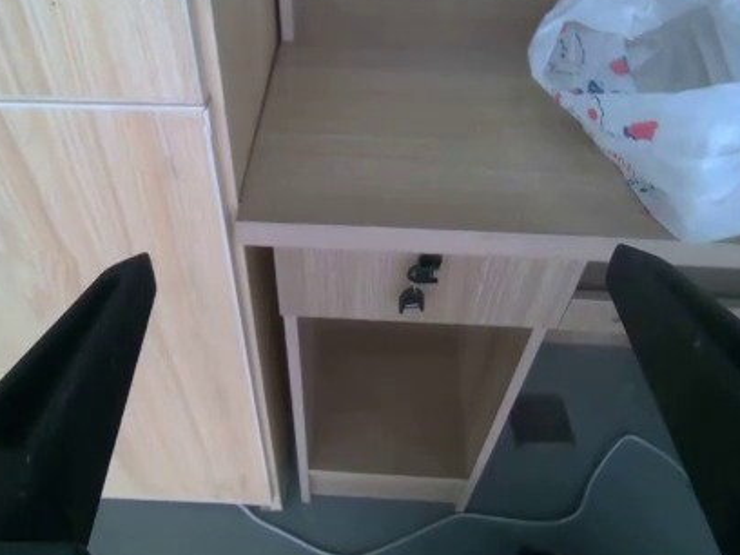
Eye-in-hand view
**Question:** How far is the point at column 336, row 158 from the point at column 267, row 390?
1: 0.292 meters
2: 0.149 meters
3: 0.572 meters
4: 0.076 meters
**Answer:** 1

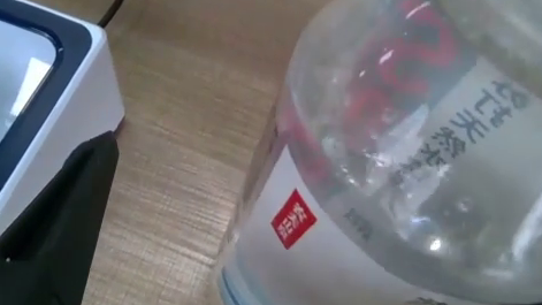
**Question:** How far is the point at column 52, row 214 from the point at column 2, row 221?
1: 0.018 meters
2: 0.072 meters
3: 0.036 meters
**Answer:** 2

